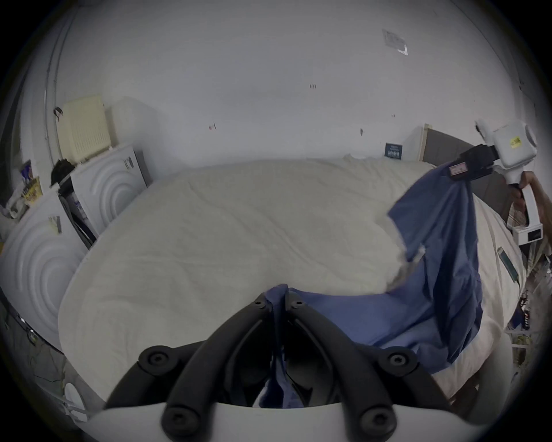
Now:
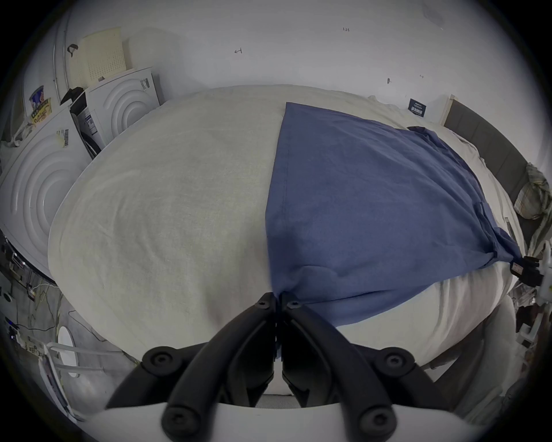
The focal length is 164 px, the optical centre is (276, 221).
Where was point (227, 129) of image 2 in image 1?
[200, 263]
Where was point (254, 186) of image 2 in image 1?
hidden
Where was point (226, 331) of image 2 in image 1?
on the gripper
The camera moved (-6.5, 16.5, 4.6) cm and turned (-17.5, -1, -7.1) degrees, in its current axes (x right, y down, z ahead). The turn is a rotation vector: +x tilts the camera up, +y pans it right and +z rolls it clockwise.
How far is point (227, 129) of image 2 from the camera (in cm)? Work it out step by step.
In image 1: (200, 263)
Lens distortion: too large to triangulate
Estimated depth ≈ 30.6 cm
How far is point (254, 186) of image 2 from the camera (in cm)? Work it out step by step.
In image 1: hidden, so can't triangulate
Estimated depth ≈ 20.3 cm
